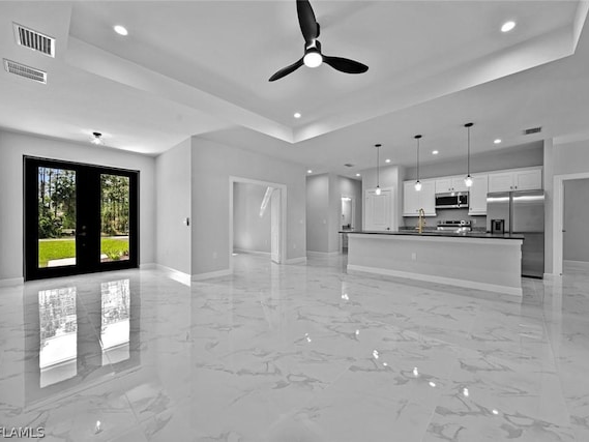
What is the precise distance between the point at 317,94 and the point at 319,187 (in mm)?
5250

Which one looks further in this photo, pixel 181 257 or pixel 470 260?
pixel 181 257

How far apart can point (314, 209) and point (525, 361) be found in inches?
293

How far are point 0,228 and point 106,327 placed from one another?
154 inches

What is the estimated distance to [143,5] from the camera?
2.44 meters

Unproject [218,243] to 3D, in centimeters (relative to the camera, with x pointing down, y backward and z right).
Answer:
(48, -580, -159)

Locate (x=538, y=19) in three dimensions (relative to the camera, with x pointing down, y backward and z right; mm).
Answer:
(-1895, -2468, 2296)

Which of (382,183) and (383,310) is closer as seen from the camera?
(383,310)

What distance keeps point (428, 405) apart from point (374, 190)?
7.03 m

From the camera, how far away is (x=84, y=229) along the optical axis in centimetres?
607

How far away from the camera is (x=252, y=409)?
1.67 meters

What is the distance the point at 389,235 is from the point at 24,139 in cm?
740

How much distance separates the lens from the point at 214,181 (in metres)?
5.71

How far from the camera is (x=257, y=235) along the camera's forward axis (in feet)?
31.4

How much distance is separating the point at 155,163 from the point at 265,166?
2808mm

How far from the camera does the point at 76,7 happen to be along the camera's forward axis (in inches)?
96.7

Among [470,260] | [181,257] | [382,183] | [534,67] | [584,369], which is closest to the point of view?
[584,369]

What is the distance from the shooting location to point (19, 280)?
5.15 m

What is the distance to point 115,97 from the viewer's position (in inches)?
143

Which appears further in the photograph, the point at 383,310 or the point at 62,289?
the point at 62,289

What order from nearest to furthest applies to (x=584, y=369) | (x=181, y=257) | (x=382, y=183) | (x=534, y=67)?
1. (x=584, y=369)
2. (x=534, y=67)
3. (x=181, y=257)
4. (x=382, y=183)

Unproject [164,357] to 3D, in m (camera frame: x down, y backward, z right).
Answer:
(1.16, -2.33, -1.10)

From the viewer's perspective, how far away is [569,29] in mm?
2519
